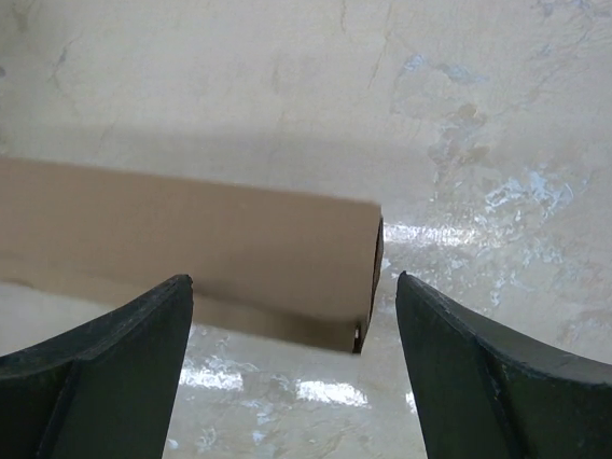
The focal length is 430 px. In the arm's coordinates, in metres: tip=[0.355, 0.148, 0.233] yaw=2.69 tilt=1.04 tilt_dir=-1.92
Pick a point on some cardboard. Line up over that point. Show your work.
Cardboard: pixel (283, 264)
Going straight down, the gripper lands at: (301, 285)
Offset right in the picture ≈ -0.007 m
Offset up in the picture ≈ 0.009 m
Picture right, in the arm's axes = (cos(yaw), sin(yaw)) = (cos(2.69), sin(2.69)) = (-0.900, 0.436)
Picture up, in the arm's axes = (-sin(yaw), cos(yaw)) = (-0.436, -0.900)
Move = offset right × picture right + offset up × picture up = -0.007 × (-0.900, 0.436) + 0.009 × (-0.436, -0.900) = (0.002, -0.011) m
Goal = tip + move = (0.355, 0.148) + (0.002, -0.011) = (0.357, 0.137) m
Length of the move = √(0.002² + (-0.011)²) = 0.011 m
Already lined up (within 0.02 m)? 0.011 < 0.02, so yes
